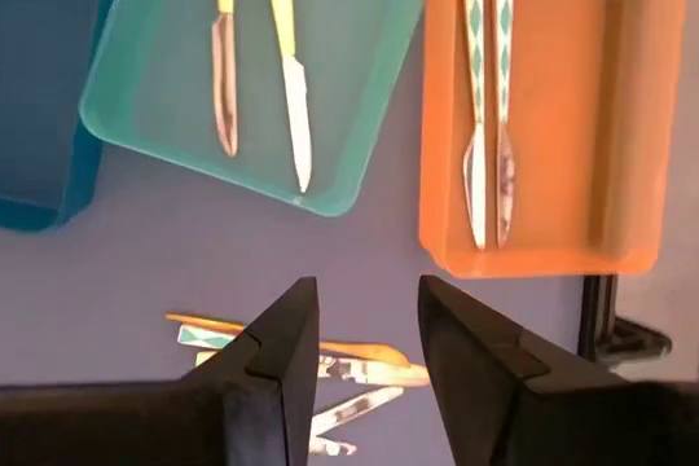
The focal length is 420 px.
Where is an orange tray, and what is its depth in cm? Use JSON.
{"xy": [594, 71], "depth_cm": 37.9}
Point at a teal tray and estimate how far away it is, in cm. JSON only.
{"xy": [146, 109], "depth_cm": 32.5}
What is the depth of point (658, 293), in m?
1.345
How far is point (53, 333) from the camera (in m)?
0.338
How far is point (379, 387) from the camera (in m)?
0.390
